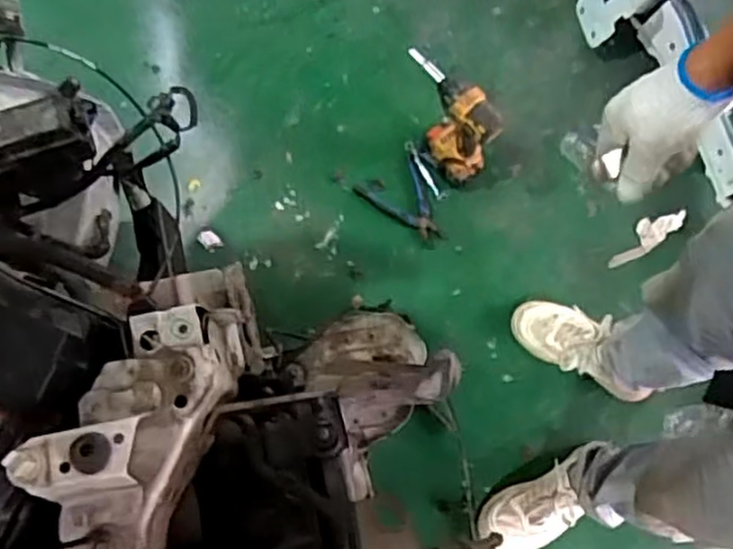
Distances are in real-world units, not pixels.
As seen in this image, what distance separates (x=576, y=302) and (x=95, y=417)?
107.4 cm

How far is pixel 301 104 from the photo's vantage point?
1500 mm

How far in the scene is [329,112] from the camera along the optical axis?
4.897ft

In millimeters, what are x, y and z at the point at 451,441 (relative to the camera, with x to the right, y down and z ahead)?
(153, 300, 1296)

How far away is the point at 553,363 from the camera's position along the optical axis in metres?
1.323

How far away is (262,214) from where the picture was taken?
1.418 meters

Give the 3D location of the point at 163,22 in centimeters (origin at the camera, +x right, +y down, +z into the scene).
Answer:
(-43.2, -53.5, 153.3)

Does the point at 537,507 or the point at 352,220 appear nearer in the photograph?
the point at 537,507

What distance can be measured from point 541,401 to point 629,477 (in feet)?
0.986

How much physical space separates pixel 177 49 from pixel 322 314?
0.638 m

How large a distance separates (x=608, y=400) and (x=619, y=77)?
0.655 meters

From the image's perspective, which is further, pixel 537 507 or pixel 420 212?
pixel 420 212

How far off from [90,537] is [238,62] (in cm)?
120.6

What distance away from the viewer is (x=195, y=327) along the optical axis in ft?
1.715

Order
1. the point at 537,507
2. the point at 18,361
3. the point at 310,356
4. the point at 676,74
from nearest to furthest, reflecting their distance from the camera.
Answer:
1. the point at 18,361
2. the point at 676,74
3. the point at 310,356
4. the point at 537,507

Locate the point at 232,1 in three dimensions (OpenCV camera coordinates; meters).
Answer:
(-0.289, -0.590, 1.557)

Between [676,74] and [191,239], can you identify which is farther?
[191,239]

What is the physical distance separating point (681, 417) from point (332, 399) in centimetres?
92.4

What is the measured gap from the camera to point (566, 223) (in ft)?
4.652

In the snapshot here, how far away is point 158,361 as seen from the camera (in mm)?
511

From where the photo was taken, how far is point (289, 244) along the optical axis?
55.41 inches

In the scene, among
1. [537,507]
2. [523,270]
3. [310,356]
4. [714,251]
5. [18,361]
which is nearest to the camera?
[18,361]

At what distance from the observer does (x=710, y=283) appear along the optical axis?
74.1 centimetres
